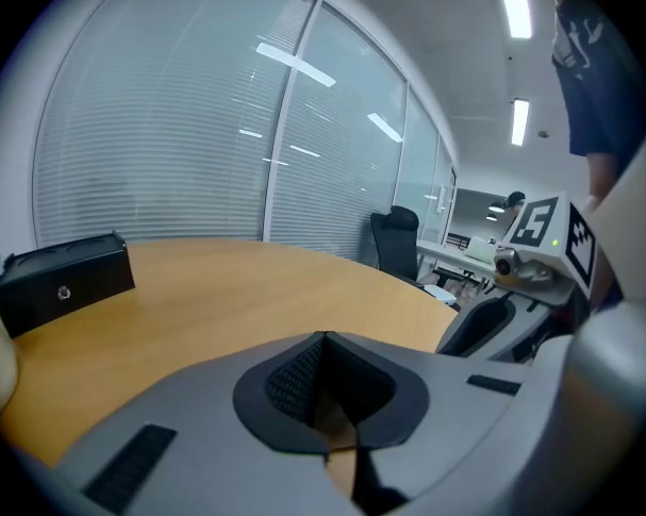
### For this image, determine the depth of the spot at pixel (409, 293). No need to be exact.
0.35 meters

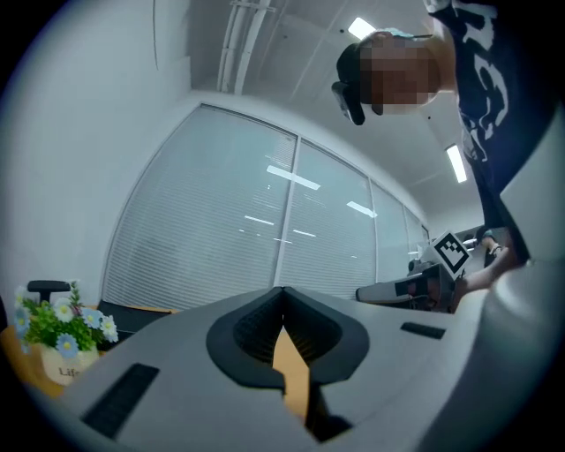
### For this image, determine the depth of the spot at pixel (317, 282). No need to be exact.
0.92 meters

